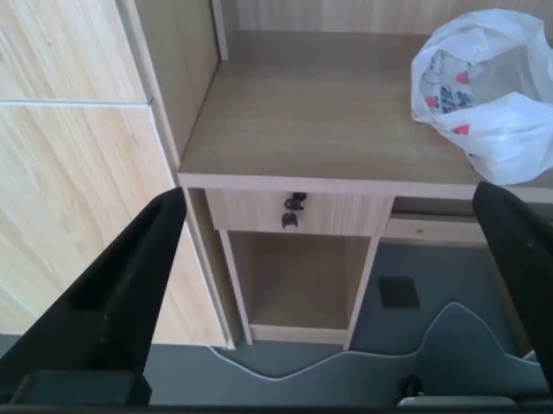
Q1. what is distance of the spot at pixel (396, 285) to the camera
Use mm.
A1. 1049 mm.

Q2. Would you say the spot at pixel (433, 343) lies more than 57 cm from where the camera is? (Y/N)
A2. Y.

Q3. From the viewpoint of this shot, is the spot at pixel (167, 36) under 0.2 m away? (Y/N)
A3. N.

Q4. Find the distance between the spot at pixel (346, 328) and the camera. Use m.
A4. 0.879 m.

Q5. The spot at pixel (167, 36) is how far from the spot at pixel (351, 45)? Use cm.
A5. 39.7 cm.

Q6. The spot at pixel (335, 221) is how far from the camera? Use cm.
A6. 56.8 cm.

